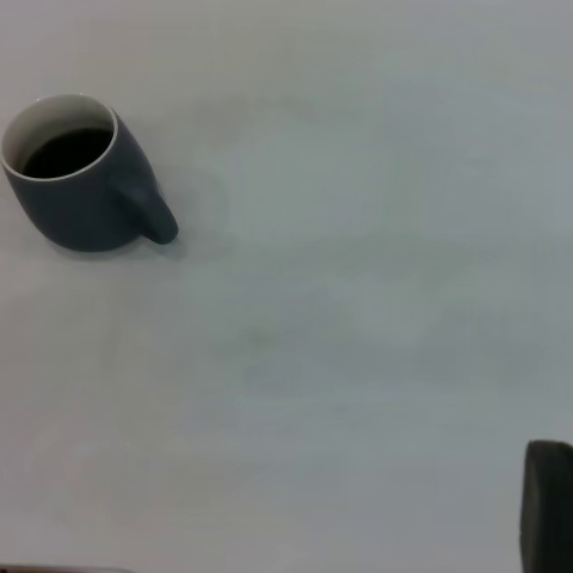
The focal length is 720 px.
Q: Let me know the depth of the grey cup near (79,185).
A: 49.0 cm
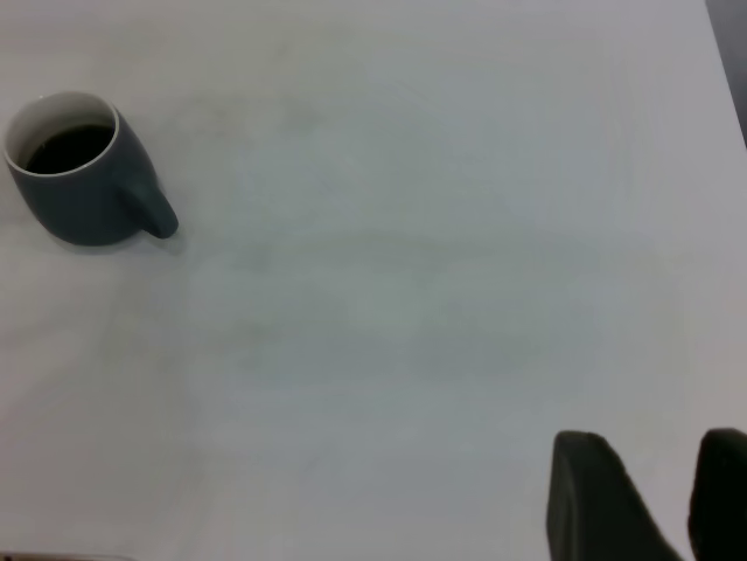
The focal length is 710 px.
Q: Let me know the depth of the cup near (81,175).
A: 48.7 cm
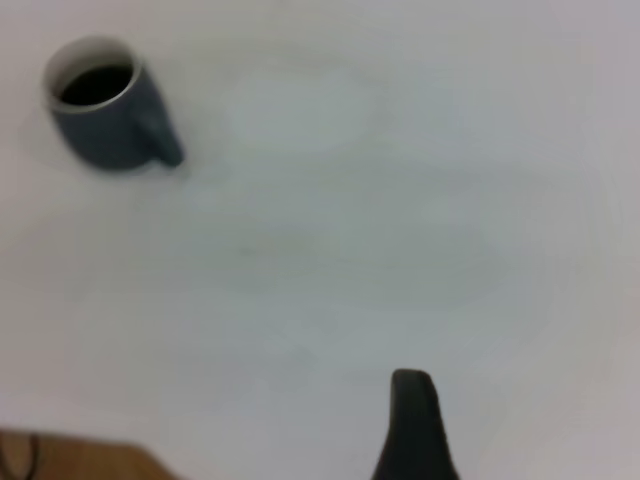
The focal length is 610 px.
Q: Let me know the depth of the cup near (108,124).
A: 49.5 cm
